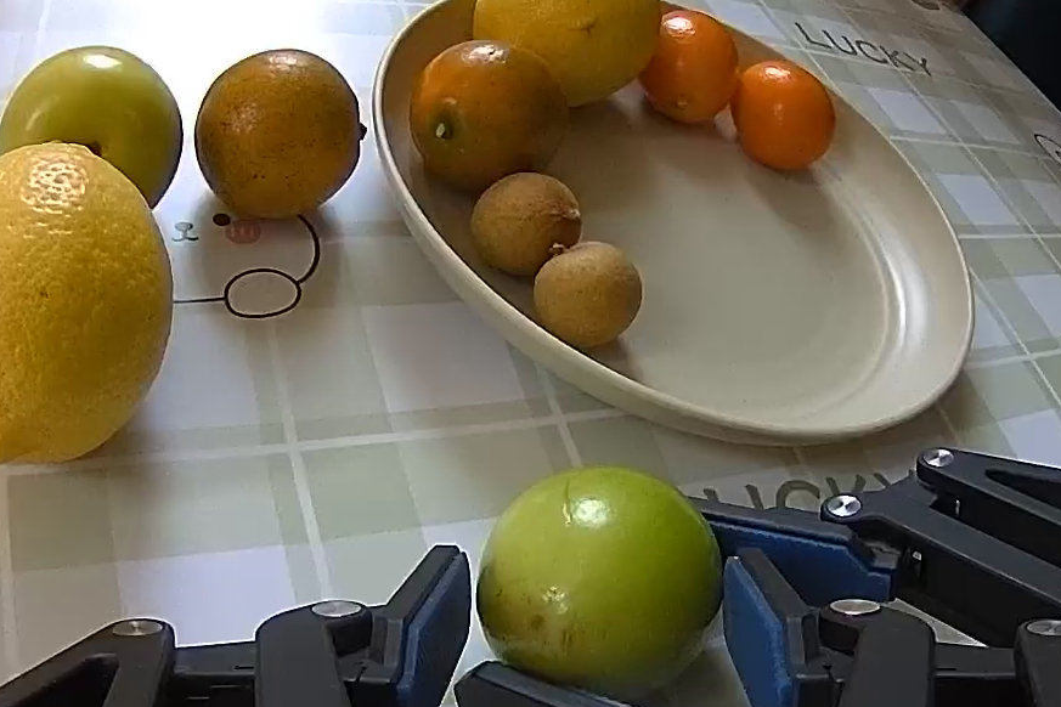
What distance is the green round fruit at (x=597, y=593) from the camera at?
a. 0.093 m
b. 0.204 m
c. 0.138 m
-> c
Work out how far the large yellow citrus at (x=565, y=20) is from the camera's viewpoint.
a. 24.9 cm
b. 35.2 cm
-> a
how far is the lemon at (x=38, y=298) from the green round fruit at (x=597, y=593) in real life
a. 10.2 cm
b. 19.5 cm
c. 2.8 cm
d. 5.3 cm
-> a
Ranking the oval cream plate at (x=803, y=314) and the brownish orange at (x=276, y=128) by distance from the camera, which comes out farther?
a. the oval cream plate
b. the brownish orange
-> a
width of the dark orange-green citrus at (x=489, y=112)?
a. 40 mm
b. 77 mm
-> a
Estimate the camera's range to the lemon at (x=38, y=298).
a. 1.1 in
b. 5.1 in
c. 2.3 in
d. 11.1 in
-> b
